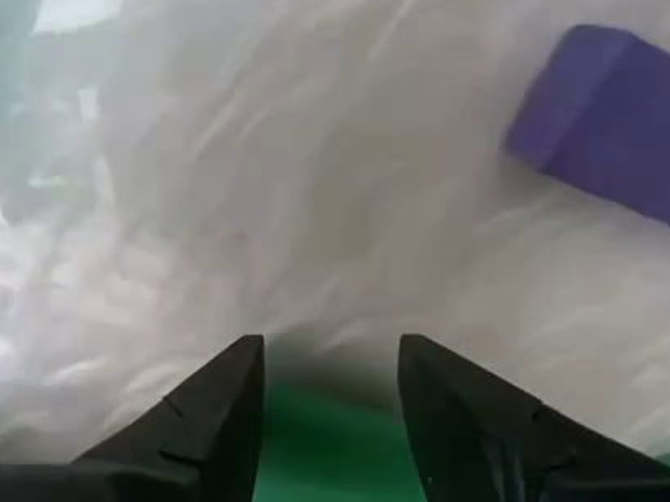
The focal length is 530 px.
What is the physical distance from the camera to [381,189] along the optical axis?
113 millimetres

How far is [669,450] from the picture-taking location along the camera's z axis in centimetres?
17.7

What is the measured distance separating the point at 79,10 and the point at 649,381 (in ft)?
0.554

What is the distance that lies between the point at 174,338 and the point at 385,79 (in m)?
0.073

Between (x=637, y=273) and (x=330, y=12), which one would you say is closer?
(x=330, y=12)

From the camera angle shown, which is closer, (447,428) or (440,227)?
(447,428)

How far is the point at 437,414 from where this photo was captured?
8.5 centimetres

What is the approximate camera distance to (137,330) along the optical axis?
11.7cm

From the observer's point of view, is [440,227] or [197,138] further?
[440,227]

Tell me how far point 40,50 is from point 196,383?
63mm

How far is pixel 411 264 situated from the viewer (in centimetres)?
12.4

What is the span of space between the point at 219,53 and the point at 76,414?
94mm

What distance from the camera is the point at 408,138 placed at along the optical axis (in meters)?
0.108

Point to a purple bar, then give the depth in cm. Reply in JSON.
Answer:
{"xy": [656, 130], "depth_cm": 10.3}

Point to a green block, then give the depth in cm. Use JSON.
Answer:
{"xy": [335, 456], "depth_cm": 11.4}

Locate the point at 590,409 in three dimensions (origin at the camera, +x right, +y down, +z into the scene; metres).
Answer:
(0.072, 0.046, 0.161)

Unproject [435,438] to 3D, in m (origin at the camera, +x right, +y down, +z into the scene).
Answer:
(0.016, 0.030, 0.086)

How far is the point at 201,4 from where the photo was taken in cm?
8.8

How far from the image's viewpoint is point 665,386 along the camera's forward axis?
16.2cm
